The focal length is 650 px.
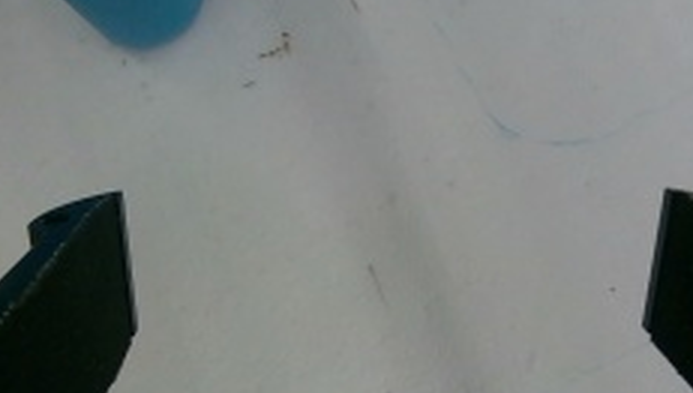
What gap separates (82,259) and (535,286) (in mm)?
186

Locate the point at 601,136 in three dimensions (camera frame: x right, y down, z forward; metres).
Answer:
(0.094, -0.022, 0.244)

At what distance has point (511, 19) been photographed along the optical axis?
0.251 metres

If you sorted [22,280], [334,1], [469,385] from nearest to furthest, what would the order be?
[22,280] → [469,385] → [334,1]

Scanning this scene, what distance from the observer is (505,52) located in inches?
9.82

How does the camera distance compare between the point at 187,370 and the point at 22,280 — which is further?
the point at 187,370

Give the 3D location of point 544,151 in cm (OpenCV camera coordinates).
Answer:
(7.3, -1.7, 24.4)

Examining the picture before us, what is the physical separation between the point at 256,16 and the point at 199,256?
0.096 meters

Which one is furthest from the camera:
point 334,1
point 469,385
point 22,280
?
point 334,1

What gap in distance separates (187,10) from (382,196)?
10.1 centimetres

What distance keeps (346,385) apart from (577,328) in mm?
85

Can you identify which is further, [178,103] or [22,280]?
[178,103]

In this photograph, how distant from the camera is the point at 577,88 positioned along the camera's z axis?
247 mm

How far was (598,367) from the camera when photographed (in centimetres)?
23.4

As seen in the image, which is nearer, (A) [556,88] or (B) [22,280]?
(B) [22,280]

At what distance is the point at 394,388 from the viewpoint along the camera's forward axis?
0.235m

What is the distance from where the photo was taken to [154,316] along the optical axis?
242 millimetres

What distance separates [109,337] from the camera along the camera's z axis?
9.2 cm

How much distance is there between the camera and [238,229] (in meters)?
0.245

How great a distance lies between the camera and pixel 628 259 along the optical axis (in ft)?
0.781

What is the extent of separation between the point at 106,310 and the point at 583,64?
209 mm

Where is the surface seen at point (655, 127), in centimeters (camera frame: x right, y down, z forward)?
(11.3, -2.6, 24.4)

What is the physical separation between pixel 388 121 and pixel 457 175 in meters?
0.033
